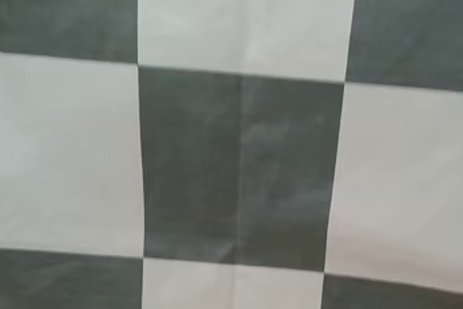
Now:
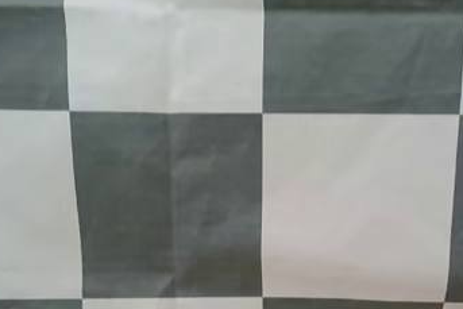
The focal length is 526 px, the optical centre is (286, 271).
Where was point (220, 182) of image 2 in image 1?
[291, 153]
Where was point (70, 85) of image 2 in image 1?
[140, 36]
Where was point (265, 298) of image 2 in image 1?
[326, 275]
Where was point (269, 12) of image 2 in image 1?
out of view
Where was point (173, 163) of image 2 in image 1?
[243, 129]
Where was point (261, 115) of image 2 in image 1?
[342, 84]
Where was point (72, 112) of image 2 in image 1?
[140, 66]
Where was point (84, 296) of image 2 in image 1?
[145, 255]
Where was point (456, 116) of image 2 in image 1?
out of view
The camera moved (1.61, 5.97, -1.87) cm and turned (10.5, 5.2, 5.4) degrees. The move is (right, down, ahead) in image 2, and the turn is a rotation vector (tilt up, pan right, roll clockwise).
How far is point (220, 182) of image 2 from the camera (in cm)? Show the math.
In image 1: (291, 153)
Lens distortion: small
With the camera's turn undone = (291, 153) rotated by (-10.5, -5.2, -5.4) degrees = (237, 253)
Disparity in y = 253 - 182 = 71 px
Pixels from centre = 253 - 271 = -18 px
Depth = (focal length * move down - pixels from centre * move ahead) / disparity = (526 * 5.97 - (-18) * (-1.87)) / 71 = (3140.22 - 33.66) / 71 = 3106.56 / 71 = 43.8 cm
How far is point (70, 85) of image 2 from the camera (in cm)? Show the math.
In image 1: (140, 36)
Lens distortion: small
With the camera's turn undone = (140, 36) rotated by (-10.5, -5.2, -5.4) degrees = (81, 155)
Disparity in y = 155 - 85 = 70 px
Pixels from centre = 155 - 271 = -116 px
Depth = (focal length * move down - pixels from centre * move ahead) / disparity = (526 * 5.97 - (-116) * (-1.87)) / 70 = (3140.22 - 216.92) / 70 = 2923.3 / 70 = 41.8 cm
